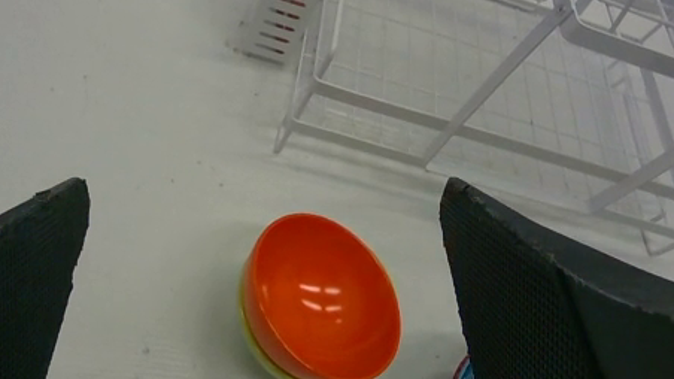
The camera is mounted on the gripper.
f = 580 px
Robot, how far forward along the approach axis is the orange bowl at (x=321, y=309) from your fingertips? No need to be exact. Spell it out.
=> Ninety millimetres
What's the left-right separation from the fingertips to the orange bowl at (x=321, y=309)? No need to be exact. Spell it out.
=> Right thirty millimetres
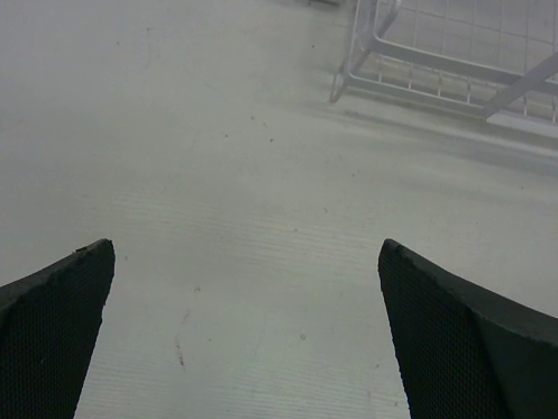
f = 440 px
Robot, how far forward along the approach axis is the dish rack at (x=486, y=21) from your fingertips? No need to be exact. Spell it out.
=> Three hundred thirty-nine millimetres
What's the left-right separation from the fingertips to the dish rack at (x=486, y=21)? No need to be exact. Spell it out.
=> Right two hundred thirty-two millimetres
